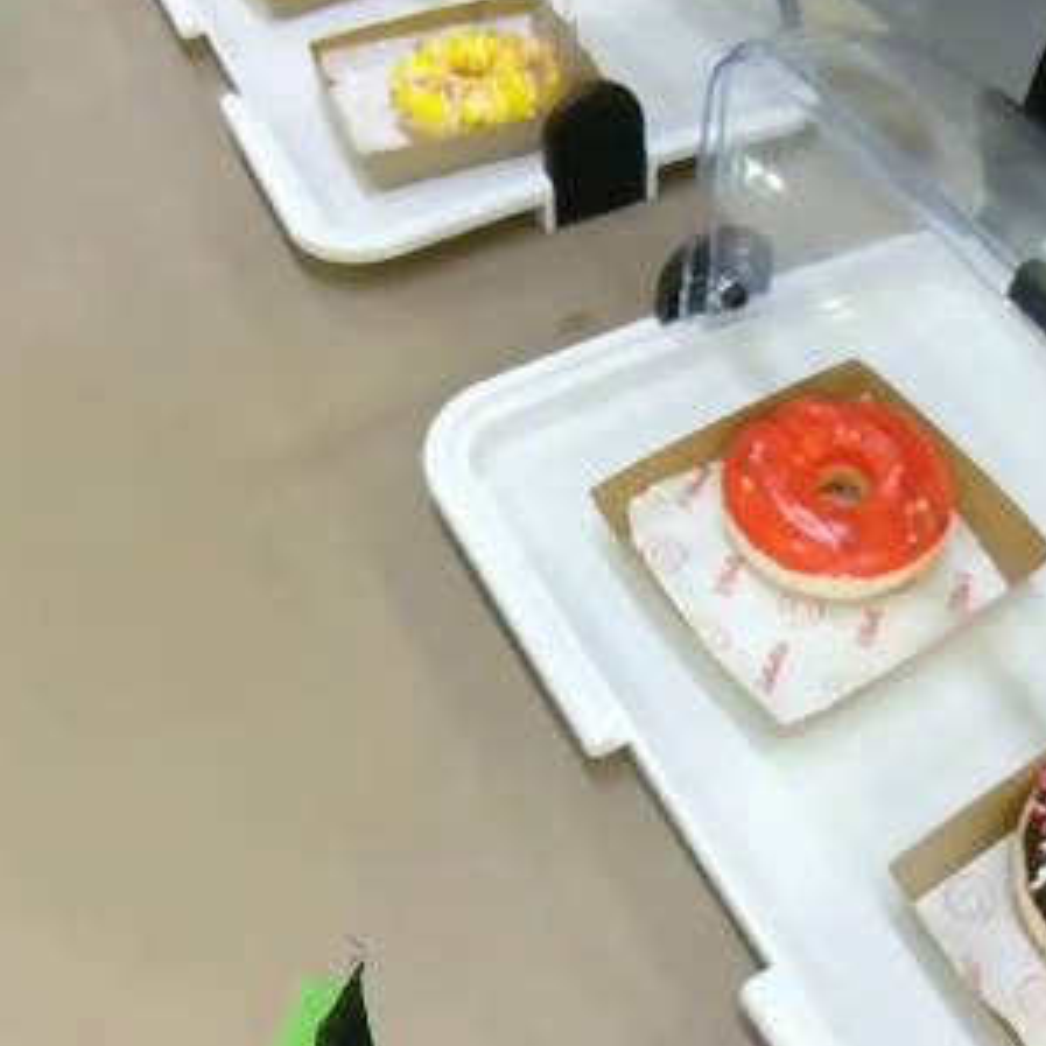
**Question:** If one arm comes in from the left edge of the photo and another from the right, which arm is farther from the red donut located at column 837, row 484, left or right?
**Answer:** Left

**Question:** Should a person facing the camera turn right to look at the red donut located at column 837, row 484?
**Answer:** No

